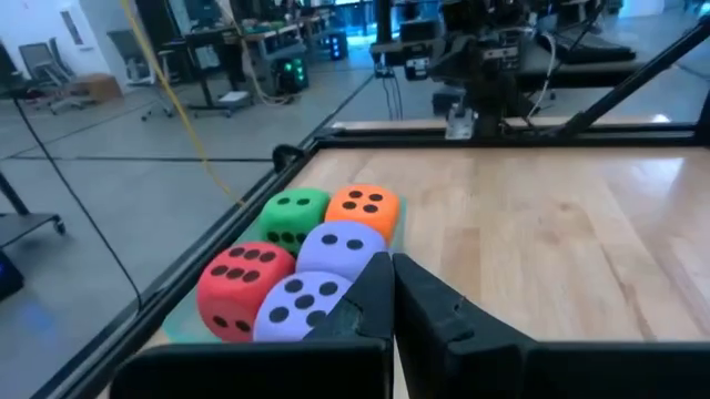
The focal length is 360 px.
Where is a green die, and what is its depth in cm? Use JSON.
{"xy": [292, 215], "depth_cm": 41.7}
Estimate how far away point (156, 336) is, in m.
0.392
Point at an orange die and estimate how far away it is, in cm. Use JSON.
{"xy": [366, 204], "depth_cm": 41.8}
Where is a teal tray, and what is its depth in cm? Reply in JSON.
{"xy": [185, 330], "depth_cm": 39.1}
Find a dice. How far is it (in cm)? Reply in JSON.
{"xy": [240, 276], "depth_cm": 33.6}
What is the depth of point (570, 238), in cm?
44.8
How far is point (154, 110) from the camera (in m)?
4.816
